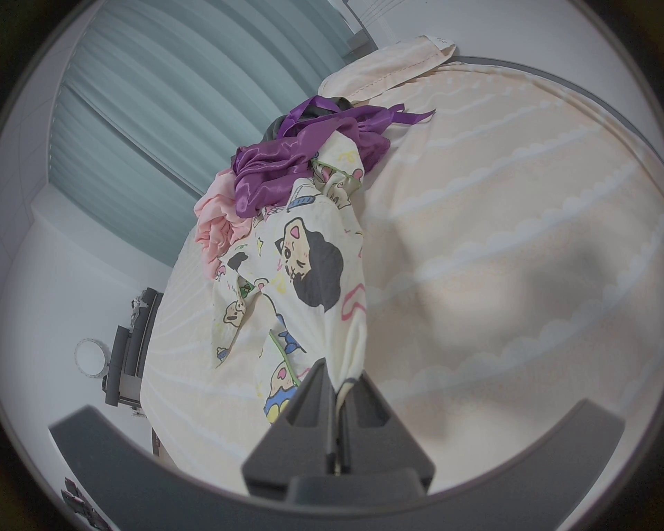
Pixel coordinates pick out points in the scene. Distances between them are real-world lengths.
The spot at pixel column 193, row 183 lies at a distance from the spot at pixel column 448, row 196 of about 189.8 cm.
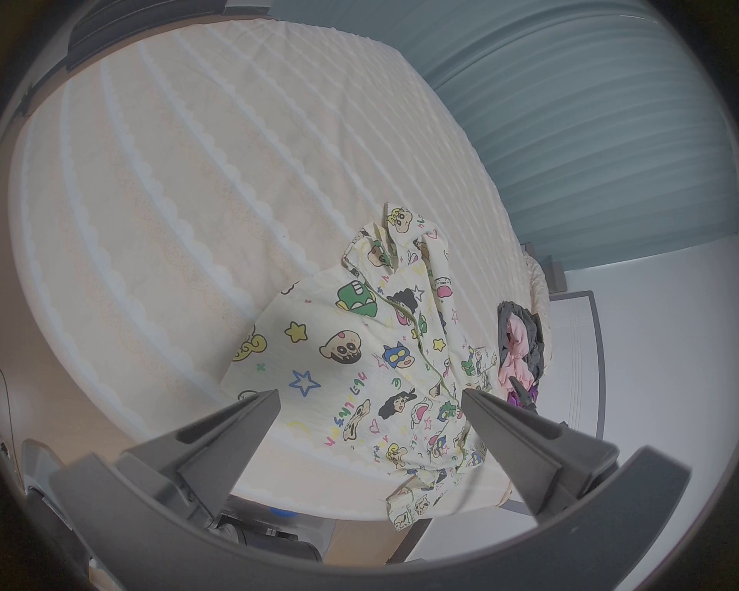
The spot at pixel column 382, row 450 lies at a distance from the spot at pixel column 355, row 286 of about 22.6 cm.
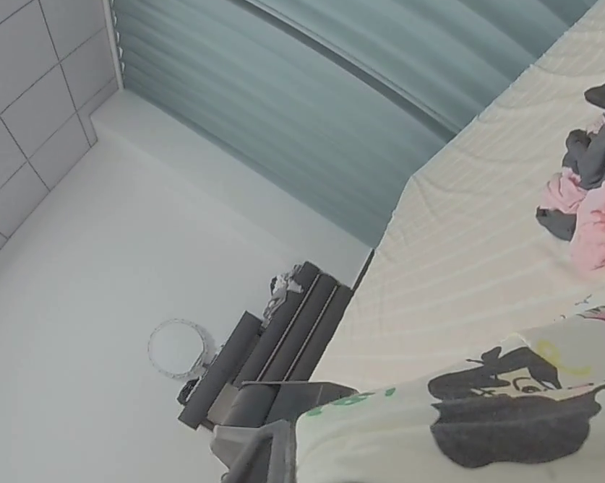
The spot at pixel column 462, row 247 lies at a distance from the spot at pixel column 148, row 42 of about 275.9 cm.
